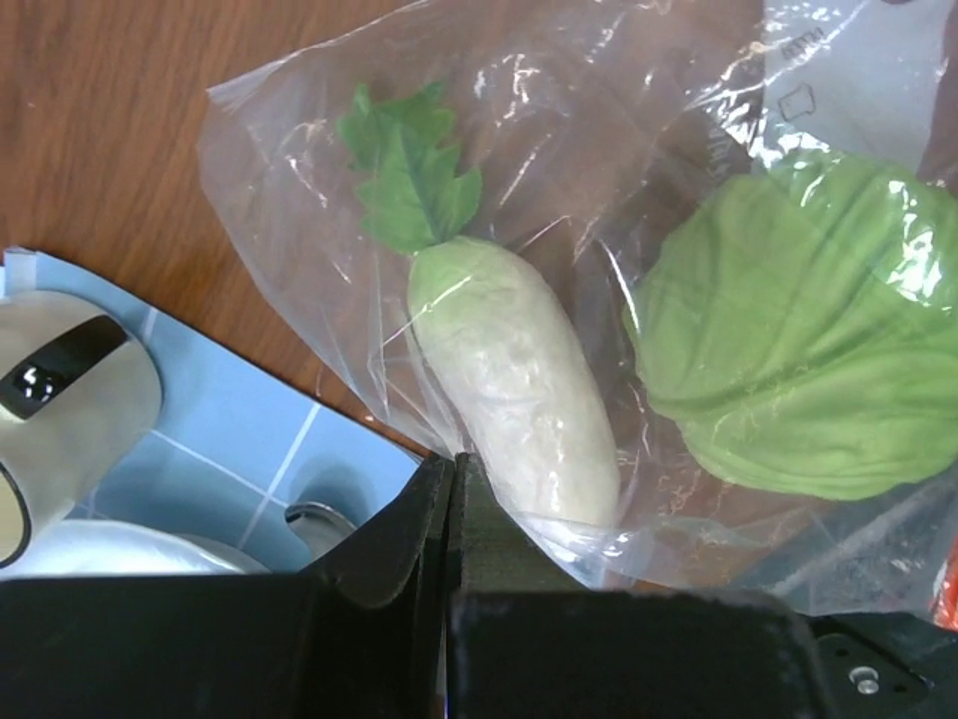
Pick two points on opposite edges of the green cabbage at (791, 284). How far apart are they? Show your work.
Real span: about 9.1 cm
Edge pixels: (791, 156), (791, 492)
Apparent span = 492 - 156 = 336 px
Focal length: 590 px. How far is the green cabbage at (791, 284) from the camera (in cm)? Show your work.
Depth = focal length * real span / apparent span = 590 * 9.1 / 336 = 16.0 cm
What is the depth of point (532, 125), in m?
0.200
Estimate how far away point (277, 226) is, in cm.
23.2
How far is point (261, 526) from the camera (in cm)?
31.2
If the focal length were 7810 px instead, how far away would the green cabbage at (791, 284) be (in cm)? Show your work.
Depth = focal length * real span / apparent span = 7810 * 9.1 / 336 = 211.5 cm
